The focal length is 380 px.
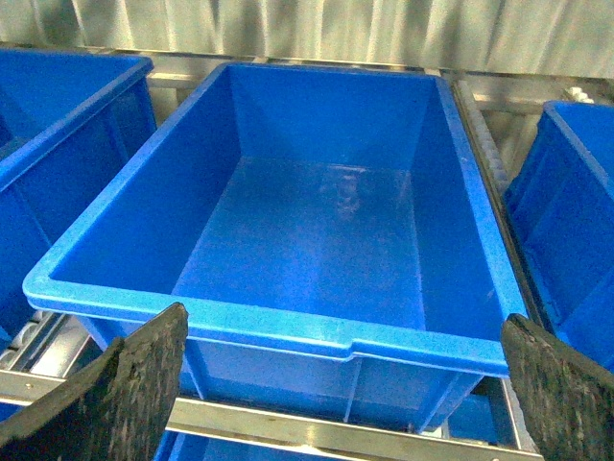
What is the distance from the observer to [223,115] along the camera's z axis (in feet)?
2.042

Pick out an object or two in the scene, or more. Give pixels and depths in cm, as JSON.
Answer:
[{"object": "empty box", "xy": [289, 326], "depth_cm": 23.9}]

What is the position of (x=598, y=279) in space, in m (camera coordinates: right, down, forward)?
(0.295, 0.045, 0.383)

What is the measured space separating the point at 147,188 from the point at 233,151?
301mm

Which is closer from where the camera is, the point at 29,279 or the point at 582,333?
the point at 29,279

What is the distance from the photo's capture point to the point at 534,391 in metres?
0.086

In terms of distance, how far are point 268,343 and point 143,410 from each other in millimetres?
162

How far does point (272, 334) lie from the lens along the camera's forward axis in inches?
9.26

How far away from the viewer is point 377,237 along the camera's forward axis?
569mm

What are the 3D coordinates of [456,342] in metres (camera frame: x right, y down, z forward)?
(0.093, 0.066, 0.236)

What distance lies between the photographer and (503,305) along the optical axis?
26.1 centimetres

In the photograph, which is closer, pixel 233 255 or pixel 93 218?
pixel 93 218

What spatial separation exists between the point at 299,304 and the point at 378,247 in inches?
6.02

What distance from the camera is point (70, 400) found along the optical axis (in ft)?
0.209

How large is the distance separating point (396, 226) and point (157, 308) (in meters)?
0.415

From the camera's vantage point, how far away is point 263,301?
47.7 cm

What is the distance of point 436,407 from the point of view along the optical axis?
302mm
